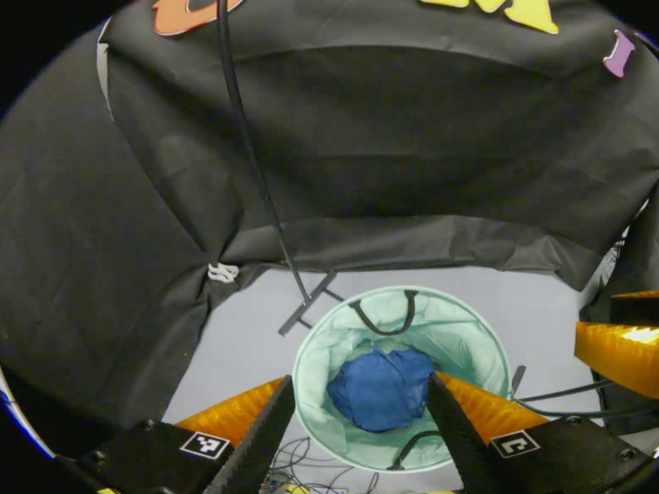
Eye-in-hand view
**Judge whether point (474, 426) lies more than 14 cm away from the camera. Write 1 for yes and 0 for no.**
0

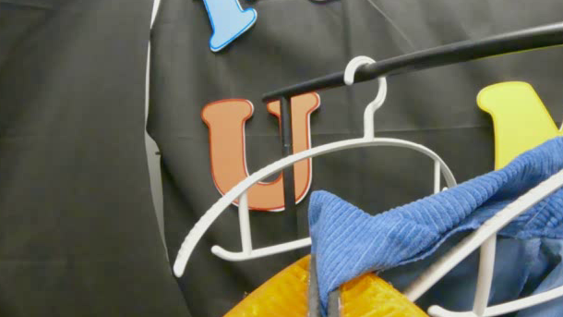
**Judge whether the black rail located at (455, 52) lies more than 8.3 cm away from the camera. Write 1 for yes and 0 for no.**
1

